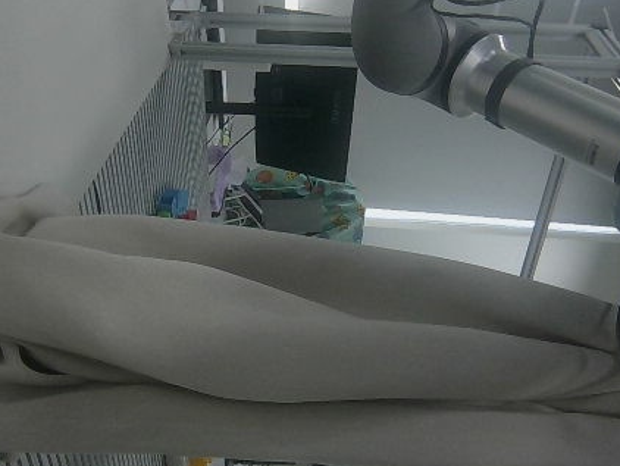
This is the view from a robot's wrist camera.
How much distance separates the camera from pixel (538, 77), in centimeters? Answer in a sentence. The depth of pixel (538, 77) is 83.3 centimeters.
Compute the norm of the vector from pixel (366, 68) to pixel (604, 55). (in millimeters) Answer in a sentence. The straight-line distance between pixel (366, 68) and pixel (604, 55) is 786 millimeters.
